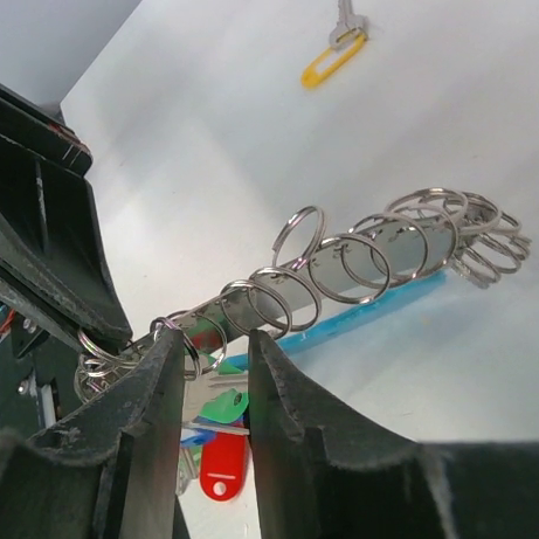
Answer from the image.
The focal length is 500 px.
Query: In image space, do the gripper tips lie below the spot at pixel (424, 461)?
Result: no
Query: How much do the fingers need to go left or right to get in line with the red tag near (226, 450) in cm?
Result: 0.4 cm right
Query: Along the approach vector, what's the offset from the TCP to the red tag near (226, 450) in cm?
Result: 1.4 cm
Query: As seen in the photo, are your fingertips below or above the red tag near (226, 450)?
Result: above
